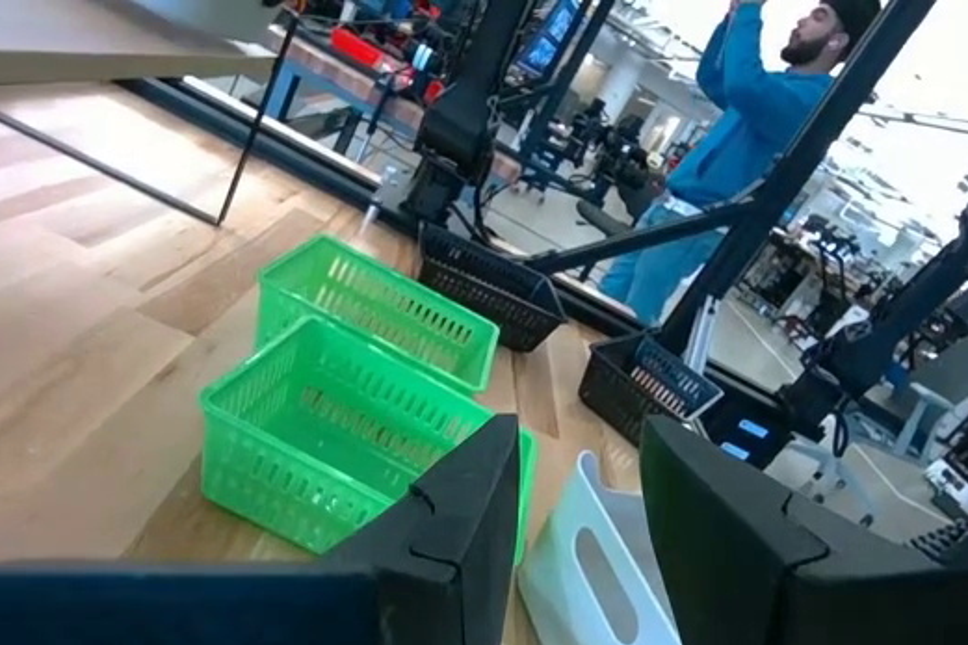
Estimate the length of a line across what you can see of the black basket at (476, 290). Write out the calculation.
Actual size: about 14.4 cm
Edge pixels: (422, 260), (555, 326)
Apparent size = sqrt((555 - 422)^2 + (326 - 260)^2) = 148 px
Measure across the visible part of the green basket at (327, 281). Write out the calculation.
Actual size: about 17.2 cm
Edge pixels: (260, 285), (497, 336)
Apparent size = sqrt((497 - 260)^2 + (336 - 285)^2) = 242 px
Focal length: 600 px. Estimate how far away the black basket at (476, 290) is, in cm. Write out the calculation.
Depth = focal length * actual size / apparent size = 600 * 14.4 / 148 = 58.4 cm
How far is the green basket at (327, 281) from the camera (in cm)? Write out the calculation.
Depth = focal length * actual size / apparent size = 600 * 17.2 / 242 = 42.6 cm
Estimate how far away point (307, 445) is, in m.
0.341
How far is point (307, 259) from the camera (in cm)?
42.5
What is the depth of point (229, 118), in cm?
68.2
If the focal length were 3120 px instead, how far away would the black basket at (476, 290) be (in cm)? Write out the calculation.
Depth = focal length * actual size / apparent size = 3120 * 14.4 / 148 = 303.6 cm
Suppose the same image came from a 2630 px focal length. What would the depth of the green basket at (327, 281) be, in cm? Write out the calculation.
Depth = focal length * actual size / apparent size = 2630 * 17.2 / 242 = 186.9 cm
